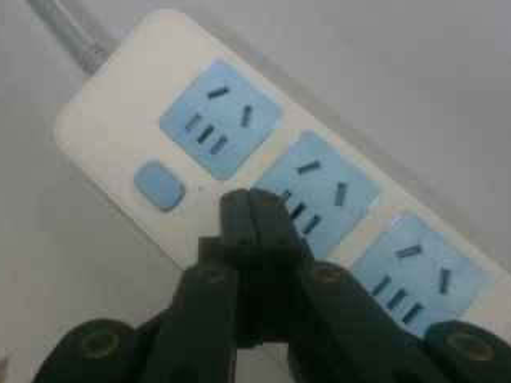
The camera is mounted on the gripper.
grip width for the blue button	12 mm
true length of the blue button	18 mm
the strip depth	133 mm
